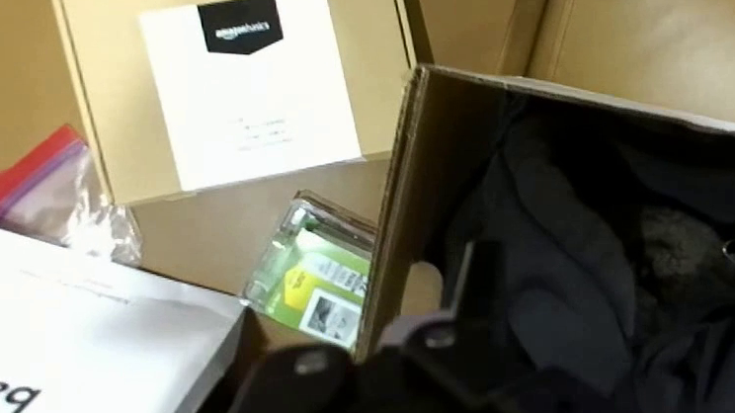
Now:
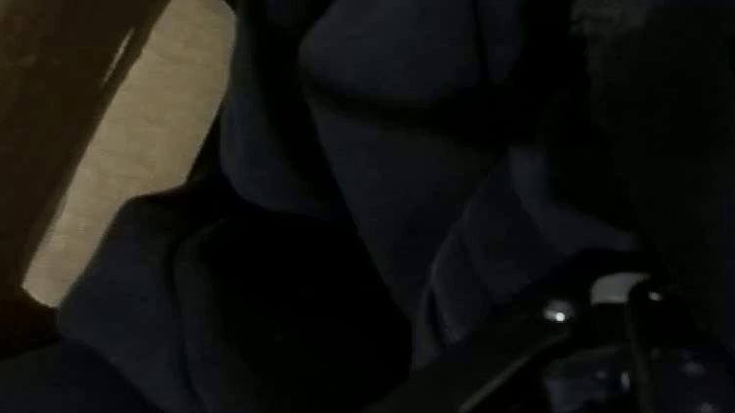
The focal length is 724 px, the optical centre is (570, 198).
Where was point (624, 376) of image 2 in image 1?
on the gripper
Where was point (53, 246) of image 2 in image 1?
out of view
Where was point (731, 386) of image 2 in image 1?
on the gripper
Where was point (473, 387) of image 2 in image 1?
on the gripper
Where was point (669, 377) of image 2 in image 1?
on the gripper
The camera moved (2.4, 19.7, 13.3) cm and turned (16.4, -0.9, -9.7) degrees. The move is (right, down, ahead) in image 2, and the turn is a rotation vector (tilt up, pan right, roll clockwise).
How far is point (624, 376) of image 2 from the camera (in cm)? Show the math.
In image 1: it moves with the camera, so can't triangulate
Depth by eye ~ 9.8 cm
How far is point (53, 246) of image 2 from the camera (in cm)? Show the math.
In image 1: out of view, so can't triangulate
Depth by eye ~ 20.8 cm
